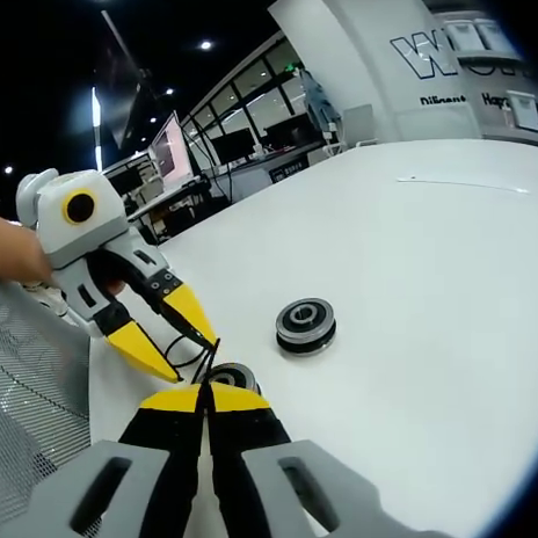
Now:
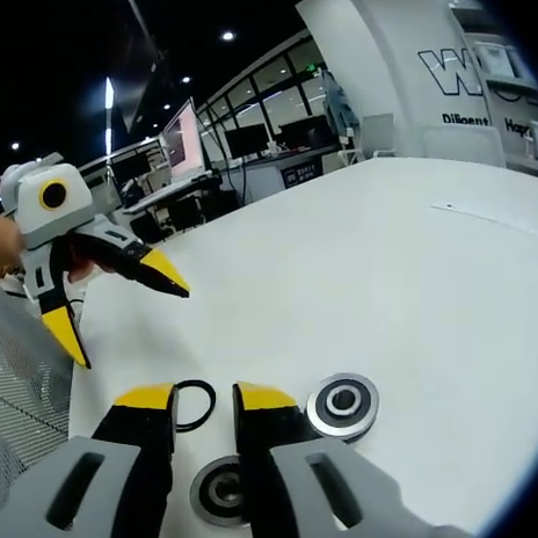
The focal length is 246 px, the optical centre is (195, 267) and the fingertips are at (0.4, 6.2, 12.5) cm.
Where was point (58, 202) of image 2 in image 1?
[85, 215]
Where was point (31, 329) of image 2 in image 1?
[53, 324]
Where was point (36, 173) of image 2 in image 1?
[56, 183]
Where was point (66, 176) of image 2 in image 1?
[93, 186]
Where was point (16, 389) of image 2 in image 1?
[36, 376]
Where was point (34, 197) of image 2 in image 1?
[56, 211]
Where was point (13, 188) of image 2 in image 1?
[31, 200]
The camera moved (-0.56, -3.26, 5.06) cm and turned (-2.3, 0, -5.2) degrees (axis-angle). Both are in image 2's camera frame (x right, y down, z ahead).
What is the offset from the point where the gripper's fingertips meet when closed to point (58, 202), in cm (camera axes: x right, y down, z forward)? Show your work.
Match in image 1: (85, 215)
Lens distortion: too large to triangulate
Depth by eye ~ 19.0 cm
Right of the camera ~ -12.3 cm
Down from the camera ~ -5.9 cm
From the fingertips = (right, down, depth) - fingertips = (-12.3, -5.9, 19.0) - (0.4, 6.2, 12.5) = (-12.7, -12.1, 6.5) cm
Would the fingertips close on that exact spot? no
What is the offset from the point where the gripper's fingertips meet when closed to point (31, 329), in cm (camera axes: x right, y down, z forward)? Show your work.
Match in image 1: (53, 324)
Lens distortion: too large to triangulate
Depth by eye ~ 25.7 cm
Right of the camera ~ -21.0 cm
Down from the camera ~ 7.9 cm
From the fingertips = (right, down, depth) - fingertips = (-21.0, 7.9, 25.7) - (0.4, 6.2, 12.5) = (-21.4, 1.7, 13.2) cm
Would the fingertips close on that exact spot? no
